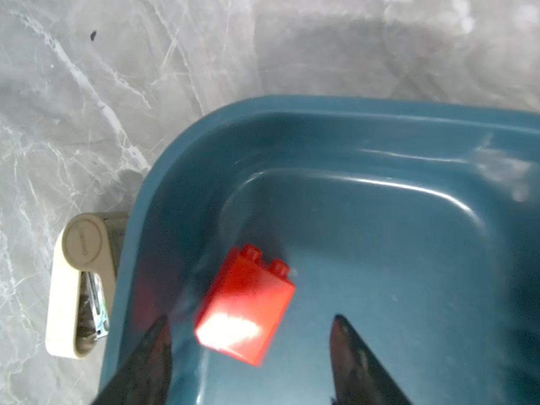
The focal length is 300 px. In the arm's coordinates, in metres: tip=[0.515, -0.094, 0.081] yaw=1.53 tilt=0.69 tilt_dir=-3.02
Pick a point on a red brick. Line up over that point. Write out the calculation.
Red brick: at (243, 306)
Where the gripper would land: (266, 307)
Offset right in the picture ≈ -0.009 m
Offset up in the picture ≈ 0.001 m
Picture right, in the arm's axes = (cos(yaw), sin(yaw)) = (cos(1.53), sin(1.53)) = (0.041, 0.999)
Picture up, in the arm's axes = (-sin(yaw), cos(yaw)) = (-0.999, 0.041)
Move = offset right × picture right + offset up × picture up = -0.009 × (0.041, 0.999) + 0.001 × (-0.999, 0.041) = (-0.001, -0.009) m
Goal = tip + move = (0.515, -0.094) + (-0.001, -0.009) = (0.514, -0.103) m
Distance to move = √((-0.001)² + (-0.009)²) = 0.009 m
Lined up already (within 0.02 m)? 0.009 < 0.02, so yes
